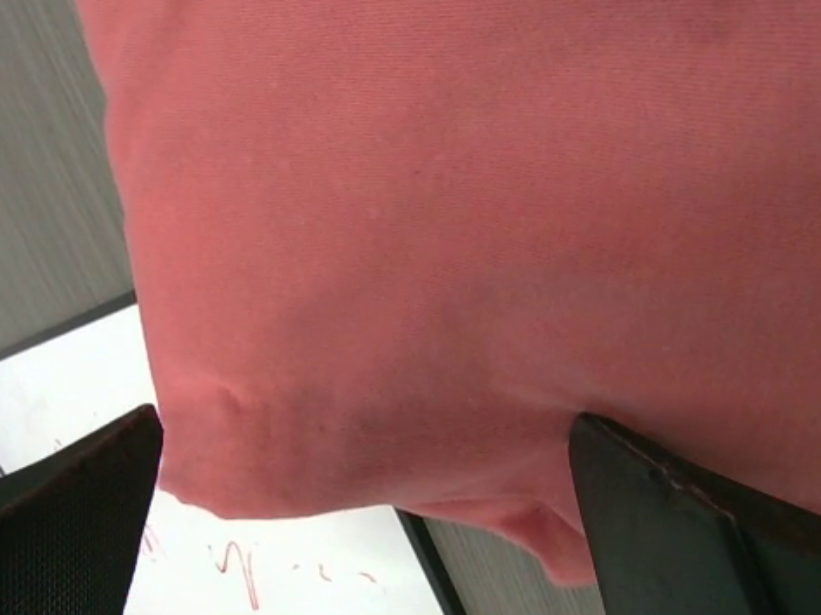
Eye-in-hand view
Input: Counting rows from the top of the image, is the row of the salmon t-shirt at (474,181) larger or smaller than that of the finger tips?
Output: smaller
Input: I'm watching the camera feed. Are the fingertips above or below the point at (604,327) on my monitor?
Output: below
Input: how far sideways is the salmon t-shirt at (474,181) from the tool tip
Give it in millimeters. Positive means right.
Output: 20
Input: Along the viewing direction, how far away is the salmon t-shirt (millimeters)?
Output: 128
